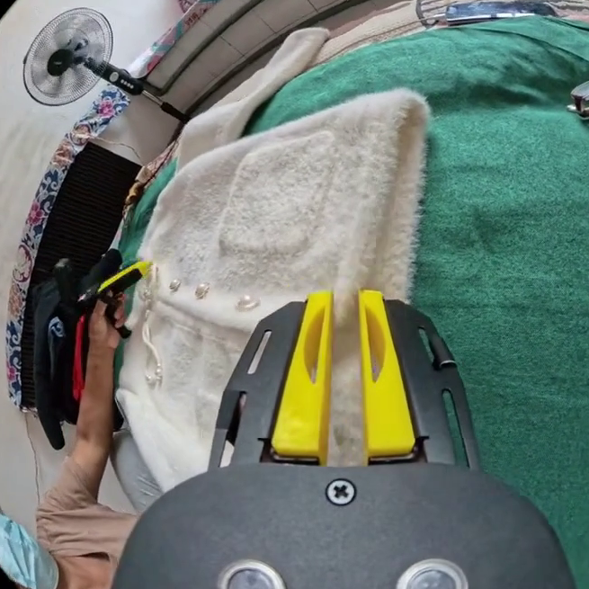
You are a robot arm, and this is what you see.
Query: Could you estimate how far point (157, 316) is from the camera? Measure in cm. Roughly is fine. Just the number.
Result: 44
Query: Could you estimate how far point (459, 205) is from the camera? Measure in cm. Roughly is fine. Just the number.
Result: 15
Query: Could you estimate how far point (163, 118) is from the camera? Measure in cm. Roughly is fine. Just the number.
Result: 126
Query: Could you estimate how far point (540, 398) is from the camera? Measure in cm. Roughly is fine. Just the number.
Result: 10
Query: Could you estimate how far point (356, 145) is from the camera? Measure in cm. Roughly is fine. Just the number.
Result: 19
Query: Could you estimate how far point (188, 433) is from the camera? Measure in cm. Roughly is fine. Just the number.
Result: 31
